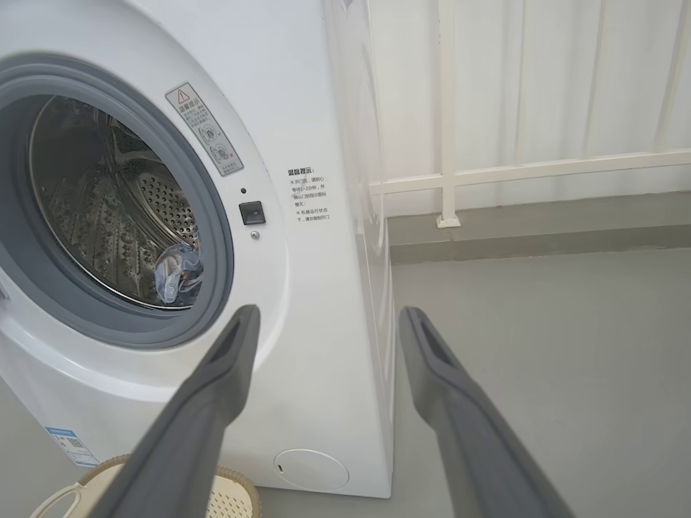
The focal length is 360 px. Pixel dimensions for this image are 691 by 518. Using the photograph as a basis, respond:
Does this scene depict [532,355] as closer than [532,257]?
Yes

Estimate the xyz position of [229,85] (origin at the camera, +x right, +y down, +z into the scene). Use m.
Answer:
(-0.086, -0.128, 0.252)

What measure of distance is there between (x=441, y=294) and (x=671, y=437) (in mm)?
517

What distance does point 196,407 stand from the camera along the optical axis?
63 mm

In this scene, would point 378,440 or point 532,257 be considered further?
point 532,257

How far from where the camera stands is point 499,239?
43.50 inches

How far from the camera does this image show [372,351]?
0.36m

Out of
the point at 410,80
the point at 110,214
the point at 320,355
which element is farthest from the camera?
the point at 410,80

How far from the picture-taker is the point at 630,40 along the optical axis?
870 millimetres

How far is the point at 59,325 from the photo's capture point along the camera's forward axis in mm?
427

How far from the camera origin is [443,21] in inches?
32.54

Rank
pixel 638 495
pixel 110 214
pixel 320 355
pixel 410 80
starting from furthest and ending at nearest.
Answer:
pixel 410 80 > pixel 110 214 > pixel 638 495 > pixel 320 355

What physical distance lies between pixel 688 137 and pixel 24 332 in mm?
1520

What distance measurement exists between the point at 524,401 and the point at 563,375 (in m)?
0.10

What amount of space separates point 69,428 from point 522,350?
82.7cm

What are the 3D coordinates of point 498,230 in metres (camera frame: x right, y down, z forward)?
(0.467, -0.087, 1.127)

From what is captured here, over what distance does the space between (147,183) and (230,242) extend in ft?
1.41

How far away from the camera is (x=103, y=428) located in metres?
0.50

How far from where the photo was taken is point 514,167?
1.05 metres

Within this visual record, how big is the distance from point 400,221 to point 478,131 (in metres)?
0.34

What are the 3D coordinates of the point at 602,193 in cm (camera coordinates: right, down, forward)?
(78.8, -20.3, 113.4)

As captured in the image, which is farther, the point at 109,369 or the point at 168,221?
the point at 168,221

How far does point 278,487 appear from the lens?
0.50 metres
